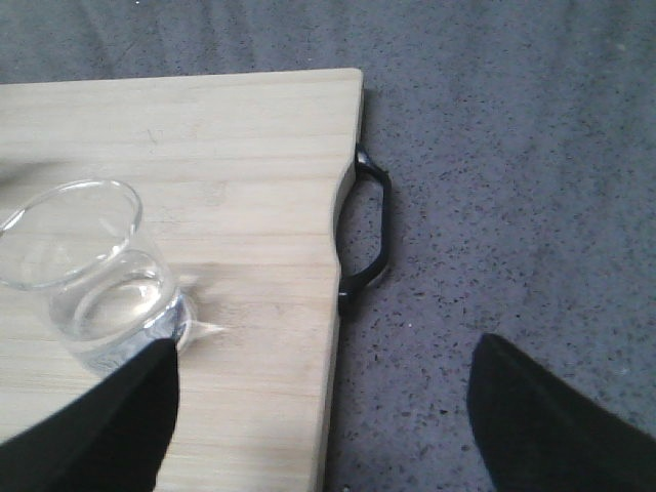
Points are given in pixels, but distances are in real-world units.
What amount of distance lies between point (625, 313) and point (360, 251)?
116 millimetres

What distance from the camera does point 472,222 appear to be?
9.97 inches

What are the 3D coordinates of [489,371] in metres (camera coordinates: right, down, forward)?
(0.033, 0.028, 0.105)

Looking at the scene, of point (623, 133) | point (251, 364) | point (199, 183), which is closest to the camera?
point (251, 364)

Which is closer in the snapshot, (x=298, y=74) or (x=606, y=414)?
(x=606, y=414)

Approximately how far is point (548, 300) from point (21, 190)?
0.920 ft

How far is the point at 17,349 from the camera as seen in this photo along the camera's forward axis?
0.205 metres

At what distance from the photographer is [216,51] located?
0.428 meters

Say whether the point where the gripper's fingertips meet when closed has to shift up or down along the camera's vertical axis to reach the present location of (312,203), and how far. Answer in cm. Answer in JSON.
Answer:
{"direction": "up", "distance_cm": 4.7}

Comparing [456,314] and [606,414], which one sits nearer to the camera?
[606,414]

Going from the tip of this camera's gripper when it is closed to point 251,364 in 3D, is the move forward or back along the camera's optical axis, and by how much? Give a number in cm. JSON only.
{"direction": "forward", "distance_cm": 7.0}

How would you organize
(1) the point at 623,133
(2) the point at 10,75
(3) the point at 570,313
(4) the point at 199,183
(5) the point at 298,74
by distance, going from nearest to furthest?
(3) the point at 570,313, (4) the point at 199,183, (1) the point at 623,133, (5) the point at 298,74, (2) the point at 10,75

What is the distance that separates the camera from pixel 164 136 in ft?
1.006

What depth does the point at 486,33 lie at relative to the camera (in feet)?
1.303

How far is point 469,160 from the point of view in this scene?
28.8 cm

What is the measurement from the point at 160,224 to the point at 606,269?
0.209 metres

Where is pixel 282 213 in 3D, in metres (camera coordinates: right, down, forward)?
(-0.024, -0.010, 0.245)

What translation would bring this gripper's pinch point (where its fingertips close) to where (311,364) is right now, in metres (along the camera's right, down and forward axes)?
(-0.008, 0.016, 0.067)

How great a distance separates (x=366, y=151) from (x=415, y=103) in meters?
0.061

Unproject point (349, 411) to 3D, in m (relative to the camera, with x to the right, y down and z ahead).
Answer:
(0.007, 0.066, 0.190)

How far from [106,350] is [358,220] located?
13.5 cm

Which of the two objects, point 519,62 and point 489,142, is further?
point 519,62

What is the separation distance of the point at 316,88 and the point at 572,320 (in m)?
0.207

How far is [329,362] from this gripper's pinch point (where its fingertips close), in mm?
70

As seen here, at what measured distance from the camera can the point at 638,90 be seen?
0.319 metres

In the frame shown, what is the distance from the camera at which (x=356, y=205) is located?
0.888 ft

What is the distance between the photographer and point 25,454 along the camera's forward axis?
70mm
